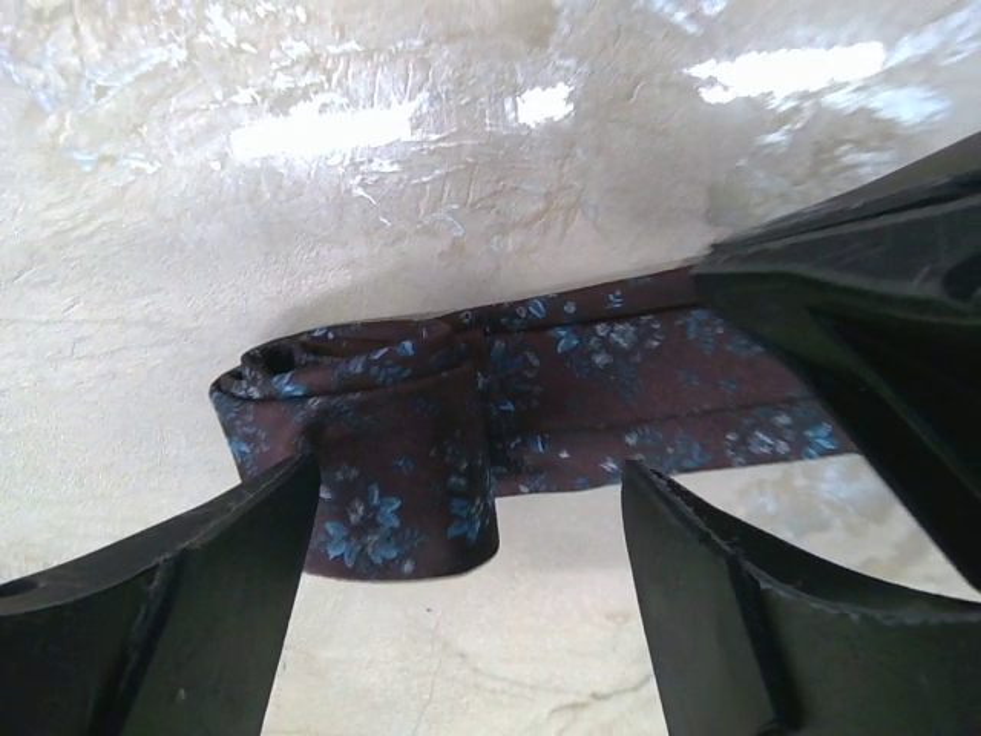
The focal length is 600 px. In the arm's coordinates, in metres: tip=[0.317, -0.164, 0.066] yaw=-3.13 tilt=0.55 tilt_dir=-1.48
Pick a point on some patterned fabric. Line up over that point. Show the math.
Patterned fabric: pixel (431, 417)
Going straight down, the gripper lands at: (469, 459)
Offset right in the image ≈ -0.009 m
Offset up in the image ≈ 0.012 m
Image right, in the arm's axes = (cos(yaw), sin(yaw)) = (cos(-3.13), sin(-3.13)) = (-1.000, -0.012)
Image up, in the arm's axes = (-sin(yaw), cos(yaw)) = (0.012, -1.000)
Move = offset right · image right + offset up · image up = -0.009 · (-1.000, -0.012) + 0.012 · (0.012, -1.000) = (0.009, -0.012) m
New position = tip + move = (0.317, -0.164) + (0.009, -0.012) = (0.326, -0.176) m
Distance to move = √(0.009² + (-0.012)²) = 0.015 m
Lined up before moving (within 0.02 m)? 0.015 < 0.02, so yes
